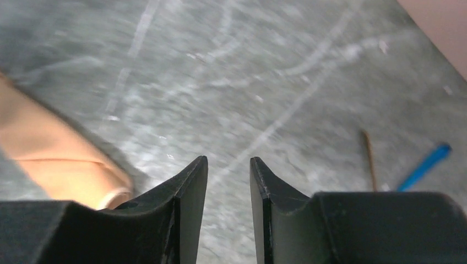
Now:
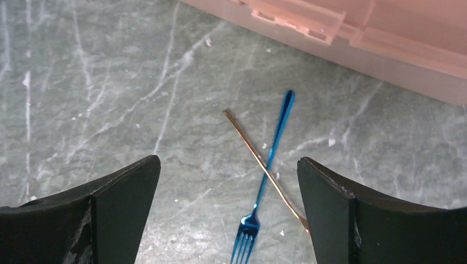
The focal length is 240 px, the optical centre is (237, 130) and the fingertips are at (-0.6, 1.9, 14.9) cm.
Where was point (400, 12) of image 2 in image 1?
out of view
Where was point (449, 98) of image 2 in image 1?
out of view
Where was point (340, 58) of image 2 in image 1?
out of view
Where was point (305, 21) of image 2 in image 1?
out of view
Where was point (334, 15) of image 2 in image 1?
out of view
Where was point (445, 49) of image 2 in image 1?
out of view
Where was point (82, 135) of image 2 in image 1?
[192, 77]
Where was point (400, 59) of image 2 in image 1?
out of view
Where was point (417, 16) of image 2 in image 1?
out of view
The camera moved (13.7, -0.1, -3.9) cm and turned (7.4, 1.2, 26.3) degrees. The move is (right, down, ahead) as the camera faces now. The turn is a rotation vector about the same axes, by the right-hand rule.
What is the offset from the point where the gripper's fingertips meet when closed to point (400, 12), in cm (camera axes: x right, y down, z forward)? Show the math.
Same point in image 1: out of view, so can't triangulate
Depth ~ 15.8 cm
Right of the camera ~ 10.9 cm
Down from the camera ~ -7.9 cm
From the fingertips = (right, down, depth) - fingertips = (10.9, -7.9, 15.8) - (-0.6, 1.9, 14.9) = (11.5, -9.8, 0.9) cm
If I closed now, would that point be between the fingertips? no
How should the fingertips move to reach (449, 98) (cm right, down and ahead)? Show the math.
Same point in image 1: out of view, so can't triangulate
Depth ~ 24.8 cm
Right of the camera ~ 22.2 cm
Down from the camera ~ -3.4 cm
From the fingertips = (right, down, depth) - fingertips = (22.2, -3.4, 24.8) - (-0.6, 1.9, 14.9) = (22.8, -5.3, 9.9) cm
If I closed now, would that point be between the fingertips? no
